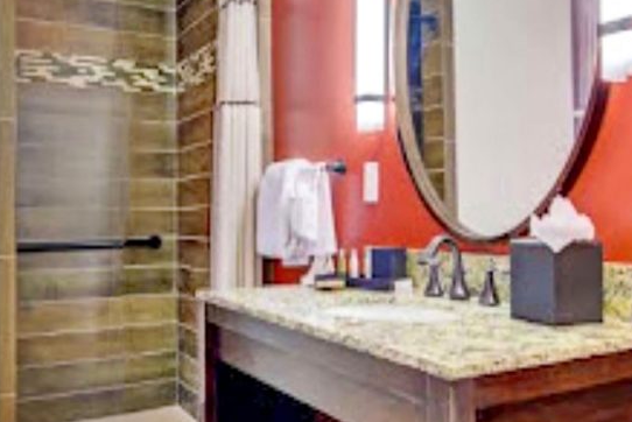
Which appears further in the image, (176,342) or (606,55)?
(176,342)

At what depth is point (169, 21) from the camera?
12.7 feet

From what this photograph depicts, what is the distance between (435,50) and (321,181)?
0.65 m

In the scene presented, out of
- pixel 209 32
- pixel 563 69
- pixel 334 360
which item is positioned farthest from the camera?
pixel 209 32

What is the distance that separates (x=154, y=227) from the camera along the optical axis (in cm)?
381

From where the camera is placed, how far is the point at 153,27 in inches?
150

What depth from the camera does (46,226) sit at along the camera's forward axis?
11.5 ft

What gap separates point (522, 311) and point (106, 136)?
2.81 metres

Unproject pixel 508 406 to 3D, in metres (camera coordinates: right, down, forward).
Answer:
(0.31, 0.32, 1.14)

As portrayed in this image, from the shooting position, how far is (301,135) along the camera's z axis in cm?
271

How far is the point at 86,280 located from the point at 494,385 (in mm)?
2934

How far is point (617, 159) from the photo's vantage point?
1459mm

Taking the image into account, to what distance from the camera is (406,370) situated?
1.15 m

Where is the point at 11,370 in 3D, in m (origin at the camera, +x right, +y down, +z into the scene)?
(-1.05, 0.55, 2.38)

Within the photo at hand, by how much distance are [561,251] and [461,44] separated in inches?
31.5

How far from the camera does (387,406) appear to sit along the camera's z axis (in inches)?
47.5

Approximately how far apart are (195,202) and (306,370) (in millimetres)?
2270

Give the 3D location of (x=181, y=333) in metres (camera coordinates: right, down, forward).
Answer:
(-0.74, 0.67, 3.81)

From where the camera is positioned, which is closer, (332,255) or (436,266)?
(436,266)

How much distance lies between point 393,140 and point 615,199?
82 cm

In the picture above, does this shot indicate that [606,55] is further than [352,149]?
No

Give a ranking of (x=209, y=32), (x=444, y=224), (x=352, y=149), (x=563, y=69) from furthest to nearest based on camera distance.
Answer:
(x=209, y=32) > (x=352, y=149) > (x=444, y=224) > (x=563, y=69)

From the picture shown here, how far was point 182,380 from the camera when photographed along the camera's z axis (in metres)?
3.79
